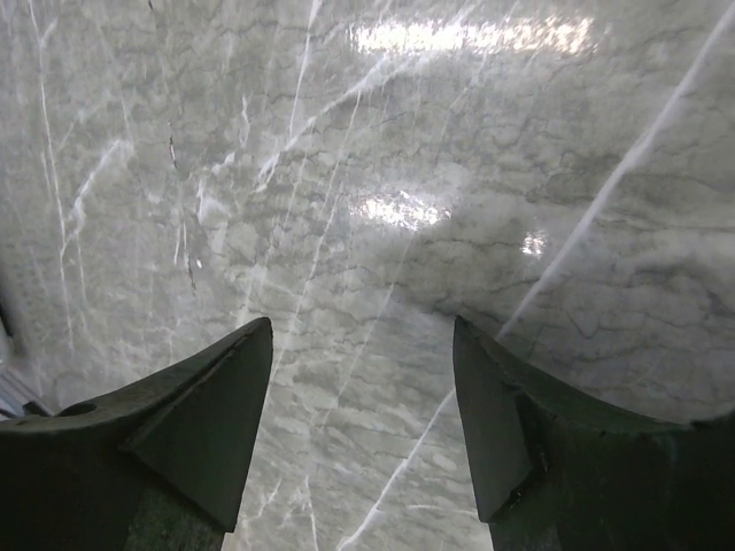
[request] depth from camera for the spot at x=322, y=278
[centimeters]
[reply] Depth: 18.4 cm.
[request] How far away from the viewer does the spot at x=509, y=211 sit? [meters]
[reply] Approximately 0.132 m.
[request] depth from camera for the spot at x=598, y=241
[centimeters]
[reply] 12.0 cm.
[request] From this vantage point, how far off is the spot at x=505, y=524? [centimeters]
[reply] About 8.9 cm.
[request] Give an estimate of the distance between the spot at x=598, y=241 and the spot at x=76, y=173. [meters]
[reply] Around 0.293 m.
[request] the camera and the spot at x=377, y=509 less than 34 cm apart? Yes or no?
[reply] Yes.
